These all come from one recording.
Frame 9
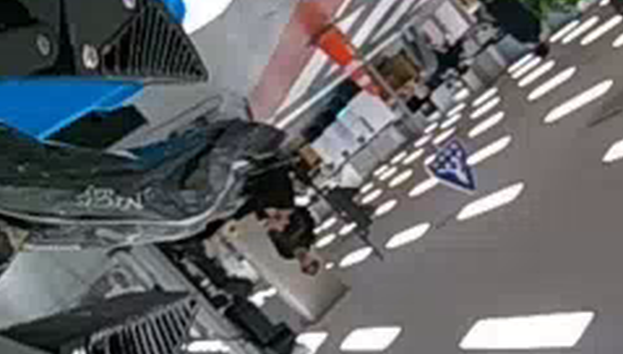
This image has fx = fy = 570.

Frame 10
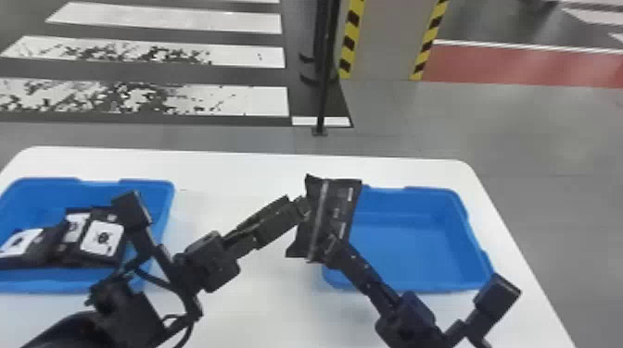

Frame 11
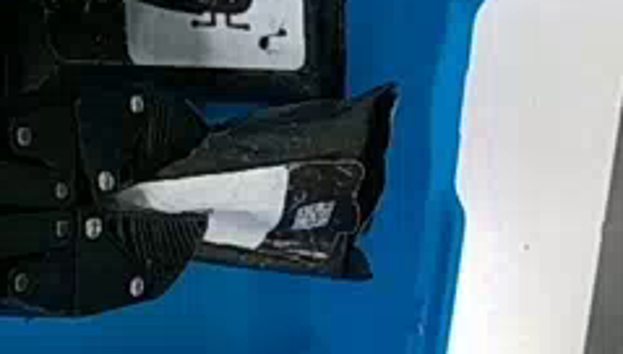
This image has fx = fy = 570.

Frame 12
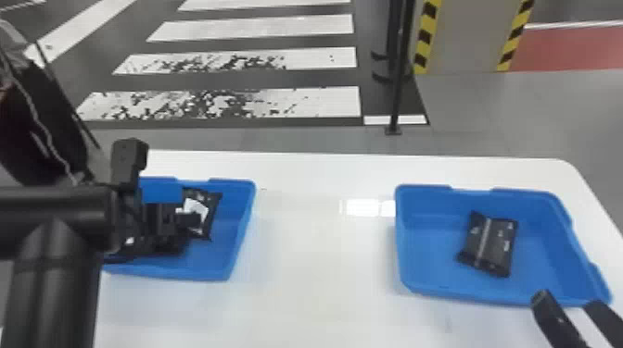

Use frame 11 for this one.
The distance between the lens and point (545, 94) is 1.1 ft.
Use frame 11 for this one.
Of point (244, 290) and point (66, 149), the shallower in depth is point (66, 149).
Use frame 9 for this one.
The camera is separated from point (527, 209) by 17.1 ft.
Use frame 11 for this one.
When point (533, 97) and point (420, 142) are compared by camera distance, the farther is point (533, 97).
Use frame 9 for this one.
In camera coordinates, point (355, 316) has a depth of 20.0 ft.
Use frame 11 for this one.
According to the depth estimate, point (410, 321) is 0.7 ft from the camera.
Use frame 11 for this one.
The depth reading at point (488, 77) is 1.0 ft.
